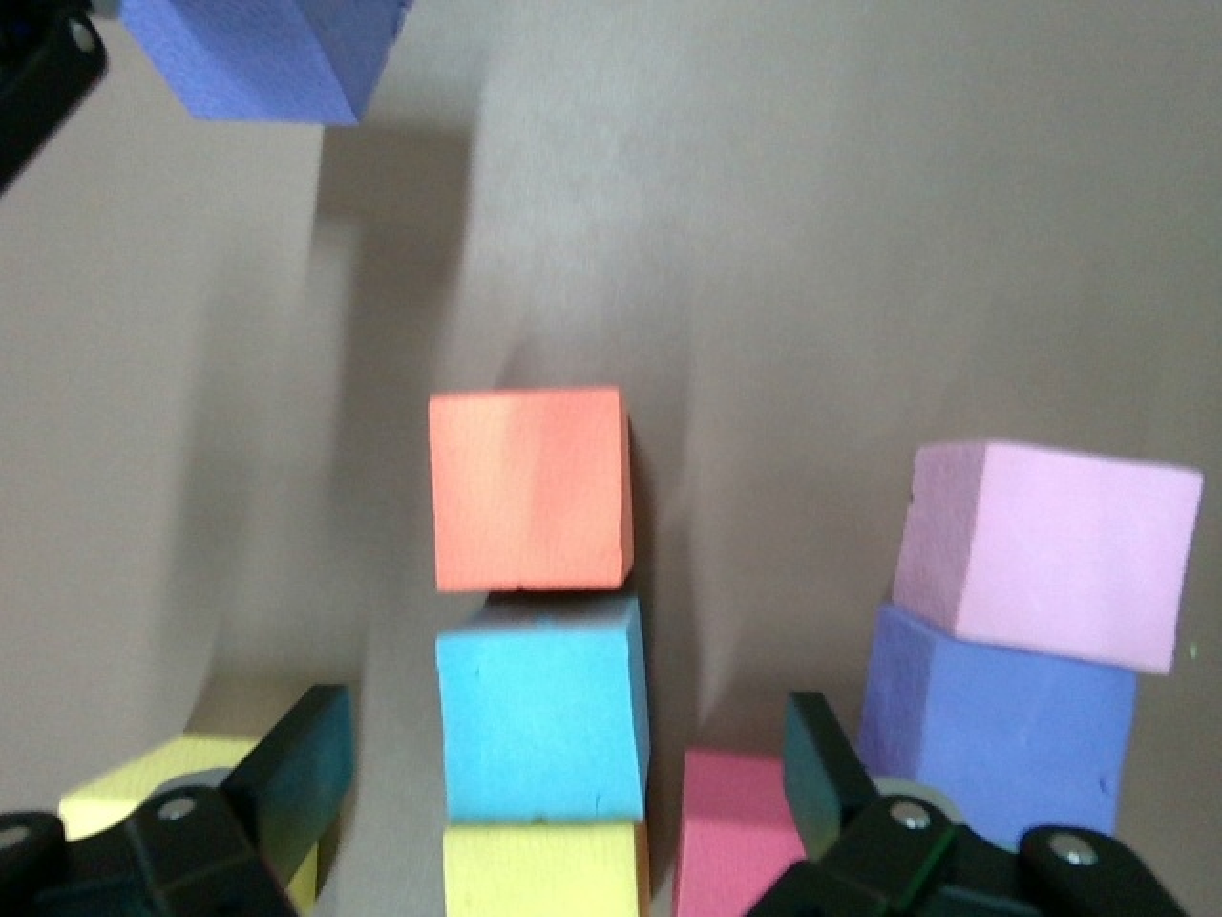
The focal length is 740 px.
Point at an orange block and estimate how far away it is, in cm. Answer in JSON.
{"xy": [531, 495], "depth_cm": 22.6}
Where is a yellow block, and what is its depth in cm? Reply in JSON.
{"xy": [506, 870], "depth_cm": 22.4}
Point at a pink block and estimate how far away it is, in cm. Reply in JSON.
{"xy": [1037, 549], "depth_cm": 21.7}
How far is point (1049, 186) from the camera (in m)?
0.28
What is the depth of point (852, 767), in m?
0.12
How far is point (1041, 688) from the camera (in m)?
0.22
